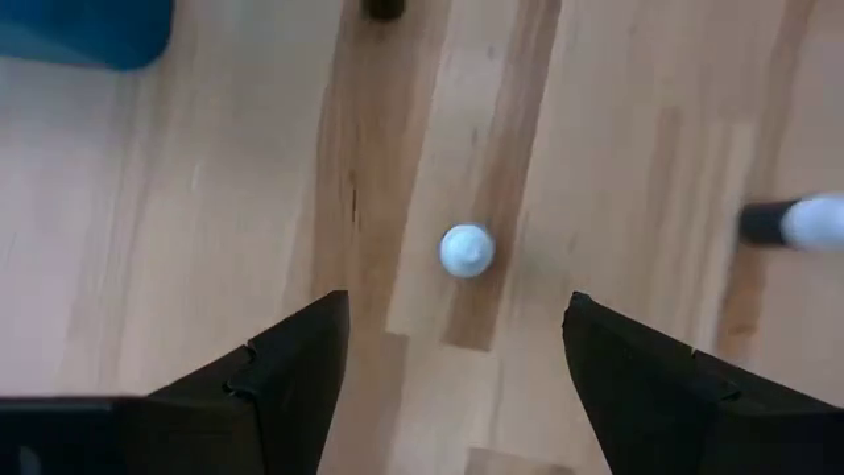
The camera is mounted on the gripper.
The remaining forward travel before the fingers are even with the blue bin at x=103, y=33 is 62mm.
To line up with the blue bin at x=103, y=33, the gripper must shift left.
